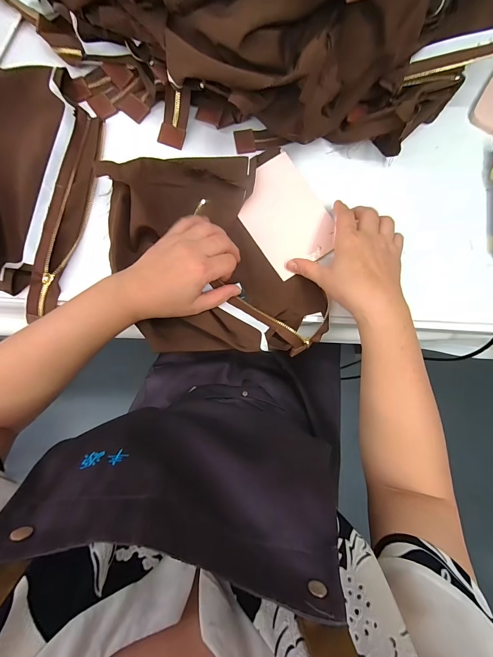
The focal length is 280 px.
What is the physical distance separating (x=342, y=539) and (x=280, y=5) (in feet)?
1.616

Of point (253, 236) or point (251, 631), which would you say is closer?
point (251, 631)

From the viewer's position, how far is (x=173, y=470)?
23.7 cm

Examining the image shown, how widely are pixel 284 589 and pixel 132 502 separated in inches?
4.62

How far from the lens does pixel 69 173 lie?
370 millimetres

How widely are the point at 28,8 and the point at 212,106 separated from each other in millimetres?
276

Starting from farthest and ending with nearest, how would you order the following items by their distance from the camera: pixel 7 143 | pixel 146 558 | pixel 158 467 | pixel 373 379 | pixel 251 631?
1. pixel 7 143
2. pixel 373 379
3. pixel 158 467
4. pixel 146 558
5. pixel 251 631

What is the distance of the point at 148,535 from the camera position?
0.584 ft

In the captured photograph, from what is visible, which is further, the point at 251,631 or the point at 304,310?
the point at 304,310

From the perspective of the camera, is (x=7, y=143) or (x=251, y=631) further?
(x=7, y=143)

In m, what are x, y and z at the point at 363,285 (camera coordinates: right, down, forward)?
(0.119, -0.044, 0.289)

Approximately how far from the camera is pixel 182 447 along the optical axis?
26.3 centimetres

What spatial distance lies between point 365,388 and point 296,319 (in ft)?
0.375

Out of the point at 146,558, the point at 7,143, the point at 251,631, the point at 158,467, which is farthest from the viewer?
the point at 7,143

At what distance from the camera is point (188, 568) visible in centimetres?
18.1

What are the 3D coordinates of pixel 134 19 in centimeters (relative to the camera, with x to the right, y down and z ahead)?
(-11.8, -32.4, 29.7)

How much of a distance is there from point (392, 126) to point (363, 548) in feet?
1.453

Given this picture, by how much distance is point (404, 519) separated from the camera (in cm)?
27.1

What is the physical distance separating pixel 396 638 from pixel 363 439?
0.177 metres

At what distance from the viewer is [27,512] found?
0.203 meters

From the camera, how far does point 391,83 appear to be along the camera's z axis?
35.1 cm

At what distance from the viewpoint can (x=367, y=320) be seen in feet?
0.957

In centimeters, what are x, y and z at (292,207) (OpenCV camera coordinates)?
(6.1, -16.1, 37.7)
